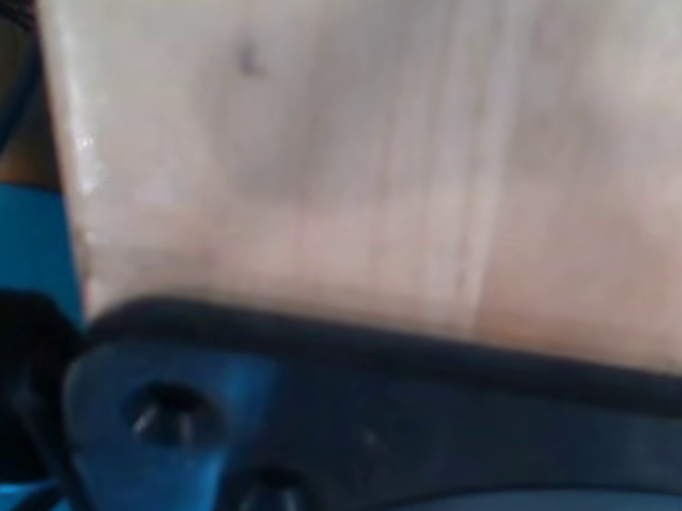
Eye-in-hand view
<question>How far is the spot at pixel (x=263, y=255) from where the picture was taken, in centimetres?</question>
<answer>12.6 cm.</answer>
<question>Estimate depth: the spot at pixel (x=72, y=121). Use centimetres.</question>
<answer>11.8 cm.</answer>
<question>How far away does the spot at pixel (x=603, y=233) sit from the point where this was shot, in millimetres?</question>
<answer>117 mm.</answer>
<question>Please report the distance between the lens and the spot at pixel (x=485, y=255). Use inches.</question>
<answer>4.8 in.</answer>
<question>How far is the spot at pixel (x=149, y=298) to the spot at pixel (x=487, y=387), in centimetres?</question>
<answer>3.7 cm.</answer>
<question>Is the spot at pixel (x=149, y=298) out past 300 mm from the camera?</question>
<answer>No.</answer>
